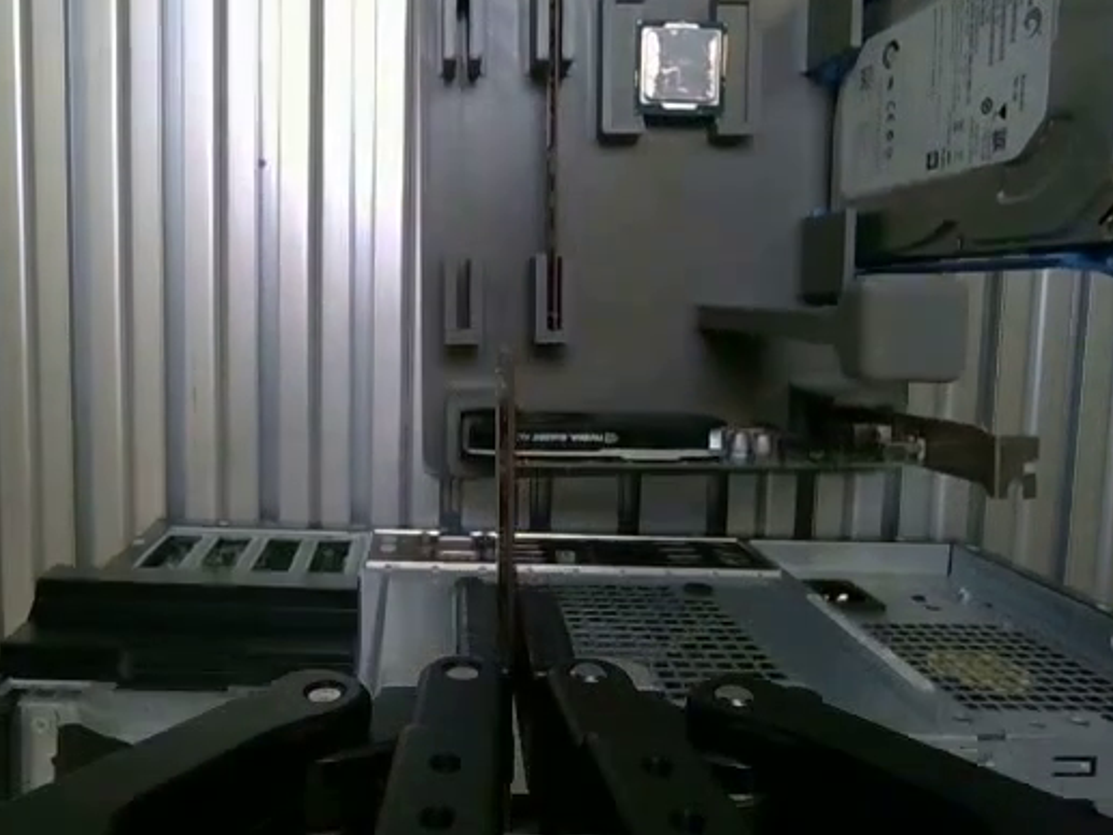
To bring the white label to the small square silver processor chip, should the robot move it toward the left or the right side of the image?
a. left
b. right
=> a
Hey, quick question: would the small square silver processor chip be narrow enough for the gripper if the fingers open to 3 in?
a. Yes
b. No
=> a
